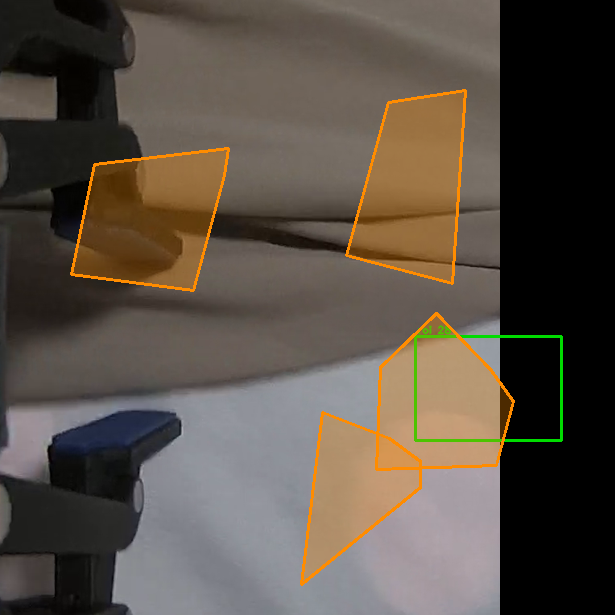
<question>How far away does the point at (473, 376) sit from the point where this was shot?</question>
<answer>205 mm.</answer>
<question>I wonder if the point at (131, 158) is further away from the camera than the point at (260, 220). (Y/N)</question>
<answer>N.</answer>
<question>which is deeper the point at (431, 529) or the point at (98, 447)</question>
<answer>The point at (431, 529).</answer>
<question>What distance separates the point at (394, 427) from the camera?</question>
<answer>192 mm.</answer>
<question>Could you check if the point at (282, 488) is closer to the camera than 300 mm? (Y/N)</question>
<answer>Y.</answer>
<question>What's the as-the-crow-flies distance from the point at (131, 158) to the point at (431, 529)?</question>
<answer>157 mm.</answer>
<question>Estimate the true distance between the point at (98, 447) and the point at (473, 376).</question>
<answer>151 mm.</answer>
